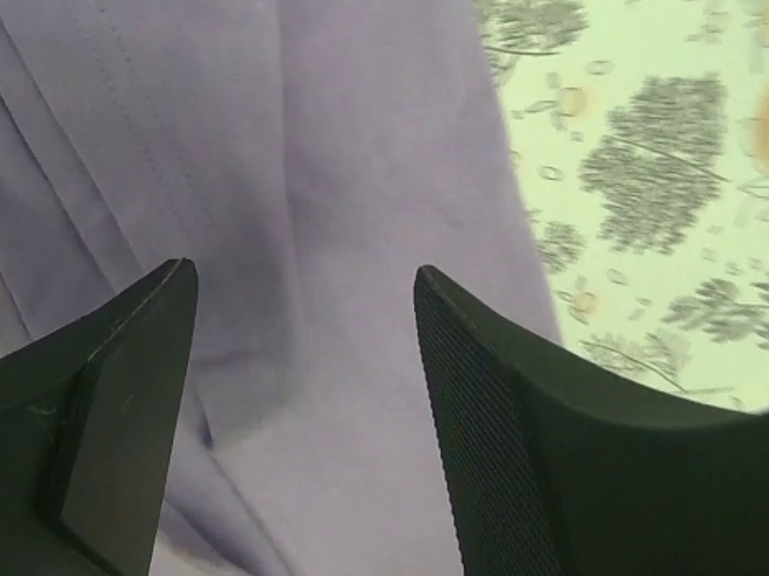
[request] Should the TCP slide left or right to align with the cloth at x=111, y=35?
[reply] Left
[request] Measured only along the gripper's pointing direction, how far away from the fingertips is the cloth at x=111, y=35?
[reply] Around 4.8 cm
